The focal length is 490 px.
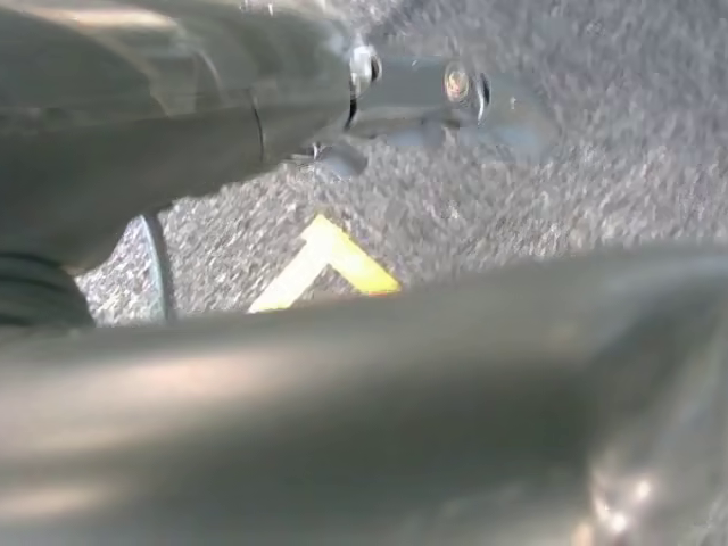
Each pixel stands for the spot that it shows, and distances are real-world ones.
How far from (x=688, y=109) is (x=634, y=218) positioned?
210mm

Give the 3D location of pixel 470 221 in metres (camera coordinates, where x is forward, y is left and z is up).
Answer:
(0.762, -0.168, 0.081)

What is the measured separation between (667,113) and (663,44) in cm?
12.2

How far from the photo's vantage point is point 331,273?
75.2 centimetres

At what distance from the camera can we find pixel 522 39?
79.5 centimetres

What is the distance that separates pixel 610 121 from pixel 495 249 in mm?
289

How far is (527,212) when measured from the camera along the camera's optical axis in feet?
2.505

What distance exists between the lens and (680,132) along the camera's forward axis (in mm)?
760

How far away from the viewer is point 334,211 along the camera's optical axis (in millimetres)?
765

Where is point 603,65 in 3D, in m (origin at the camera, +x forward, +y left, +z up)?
(0.782, -0.398, 0.345)

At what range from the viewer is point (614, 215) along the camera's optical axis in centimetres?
75.3

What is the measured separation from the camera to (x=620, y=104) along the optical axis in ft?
2.533

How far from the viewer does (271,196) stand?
2.521ft

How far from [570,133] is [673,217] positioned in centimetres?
21.2

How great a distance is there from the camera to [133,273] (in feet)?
2.470

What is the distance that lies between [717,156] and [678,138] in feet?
0.232

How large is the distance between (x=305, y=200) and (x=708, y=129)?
664mm

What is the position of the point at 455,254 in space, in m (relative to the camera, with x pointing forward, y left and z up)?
(0.755, -0.143, 0.029)
